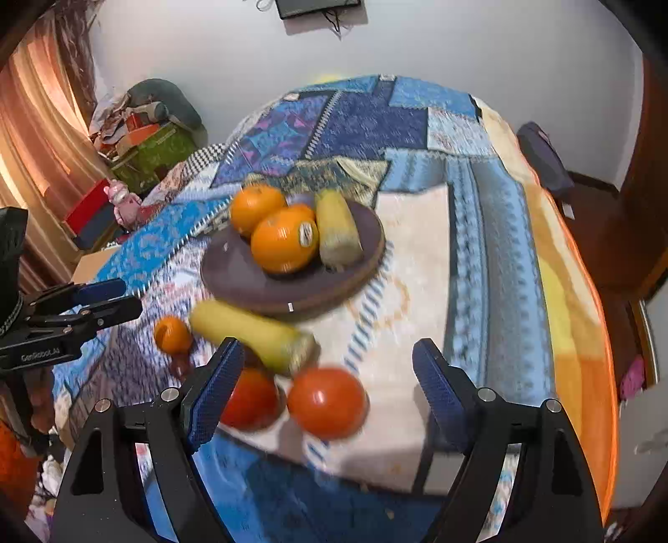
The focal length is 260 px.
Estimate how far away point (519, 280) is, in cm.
17.0
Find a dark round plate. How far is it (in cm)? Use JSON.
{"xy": [234, 272], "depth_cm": 25.5}
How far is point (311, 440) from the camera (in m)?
0.14
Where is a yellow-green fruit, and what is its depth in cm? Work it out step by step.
Pixel: (338, 230)
Opposite edges: (319, 233), (355, 224)
Apparent size = √((355 - 319)² + (233 - 224)²) = 37 px
Actual size ≈ 3.5 cm
Distance from the camera = focal length × actual size / apparent size = 260 × 3.5 / 37 = 24.6 cm
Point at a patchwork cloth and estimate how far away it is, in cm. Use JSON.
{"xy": [480, 234], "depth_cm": 20.2}
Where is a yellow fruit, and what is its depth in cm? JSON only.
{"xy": [251, 330], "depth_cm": 18.1}
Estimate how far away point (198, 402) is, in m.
0.07
